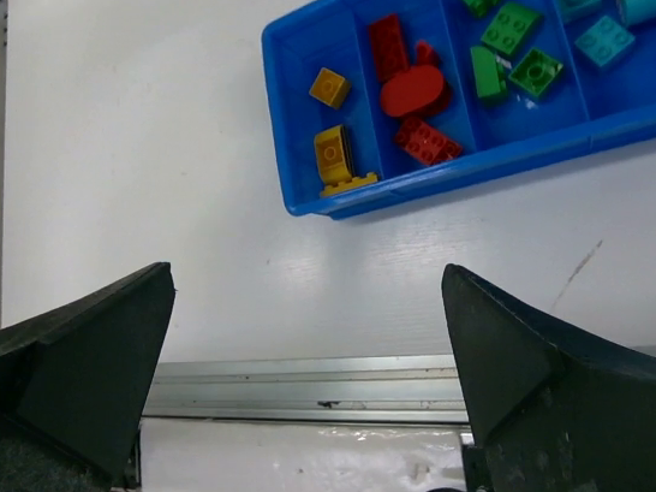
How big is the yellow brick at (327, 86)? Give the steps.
Actual span ≈ 3.8 cm
Opposite edges: (315, 79), (345, 96)
Span in pixels = √((345 − 315)² + (96 − 79)²) = 34 px
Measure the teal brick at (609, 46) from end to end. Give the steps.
Actual span ≈ 3.5 cm
Opposite edges: (591, 28), (621, 58)
Span in pixels = √((621 − 591)² + (58 − 28)²) = 42 px
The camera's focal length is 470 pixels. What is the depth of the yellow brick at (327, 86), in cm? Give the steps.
Depth = focal length × actual span ÷ span in pixels = 470 × 3.8 ÷ 34 = 52.5 cm
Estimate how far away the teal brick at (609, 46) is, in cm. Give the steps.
Depth = focal length × actual span ÷ span in pixels = 470 × 3.5 ÷ 42 = 39.2 cm
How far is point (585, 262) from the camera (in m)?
0.389
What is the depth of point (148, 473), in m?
0.588
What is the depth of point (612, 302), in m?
0.377
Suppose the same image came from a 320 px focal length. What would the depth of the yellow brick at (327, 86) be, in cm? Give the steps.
Depth = focal length × actual span ÷ span in pixels = 320 × 3.8 ÷ 34 = 35.8 cm
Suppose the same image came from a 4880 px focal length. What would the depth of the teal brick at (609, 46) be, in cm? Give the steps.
Depth = focal length × actual span ÷ span in pixels = 4880 × 3.5 ÷ 42 = 406.7 cm
